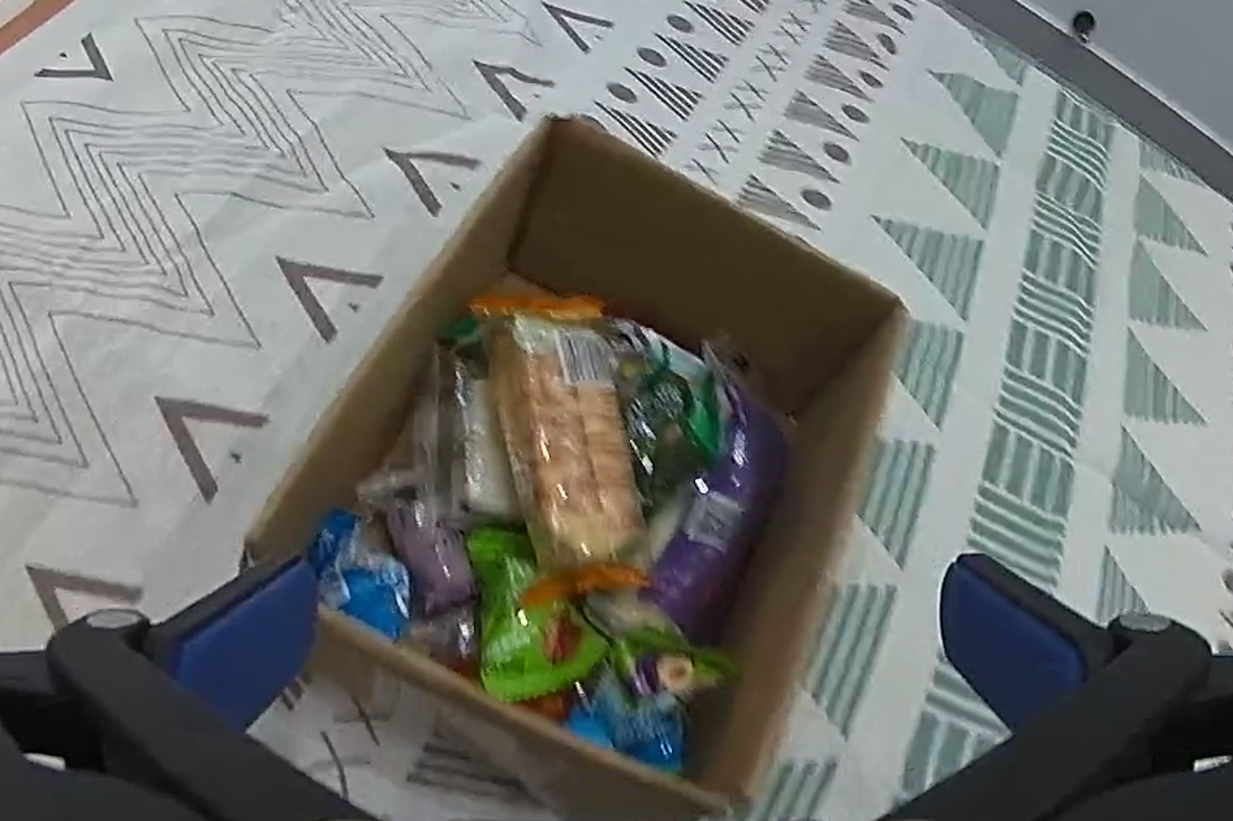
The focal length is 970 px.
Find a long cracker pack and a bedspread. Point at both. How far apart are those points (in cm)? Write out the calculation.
Long cracker pack: at (570, 435), depth ≈ 29.7 cm
Bedspread: at (54, 142), depth ≈ 38.1 cm
Difference in the image plane ≈ 27.2 cm
Depth difference = 38.1 - 29.7 = 8.4 cm
Total distance = sqrt(difference in the image plane^2 + depth difference^2) = sqrt(27.2^2 + 8.4^2) = 28.5 cm
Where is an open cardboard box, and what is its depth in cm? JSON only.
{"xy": [698, 243], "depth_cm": 35.7}
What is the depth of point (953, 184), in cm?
56.1
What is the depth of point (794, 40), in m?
0.592
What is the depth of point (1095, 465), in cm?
46.9
